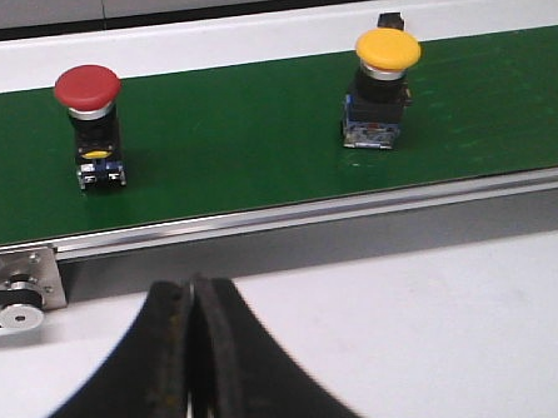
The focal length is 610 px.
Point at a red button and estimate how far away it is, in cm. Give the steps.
Position in the image: (89, 88)
Opposite edges: (54, 88), (119, 88)
Apparent size = 119 − 54 = 65 px
True size ≈ 3.6 cm
Distance from the camera = focal length × true size ÷ apparent size = 610 × 3.6 ÷ 65 = 33.8 cm
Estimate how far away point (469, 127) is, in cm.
42.4
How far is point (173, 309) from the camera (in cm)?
10.5
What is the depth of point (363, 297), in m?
0.41
